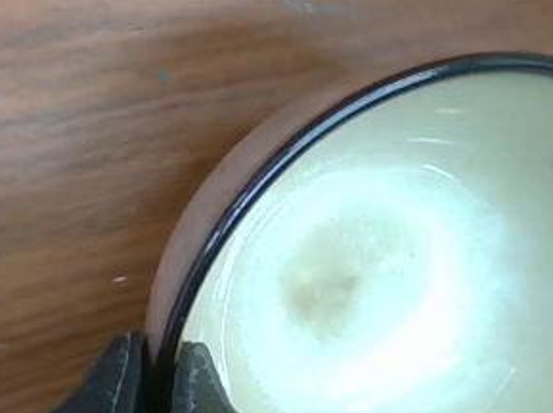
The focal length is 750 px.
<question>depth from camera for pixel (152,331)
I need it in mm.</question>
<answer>~133 millimetres</answer>
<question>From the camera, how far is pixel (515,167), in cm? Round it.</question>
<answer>~18 centimetres</answer>
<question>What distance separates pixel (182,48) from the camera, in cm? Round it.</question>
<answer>~19 centimetres</answer>
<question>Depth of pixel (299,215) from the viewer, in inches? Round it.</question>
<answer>~7 inches</answer>
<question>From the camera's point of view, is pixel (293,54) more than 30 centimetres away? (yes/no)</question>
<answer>No</answer>
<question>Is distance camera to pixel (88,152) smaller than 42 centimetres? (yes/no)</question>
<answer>Yes</answer>
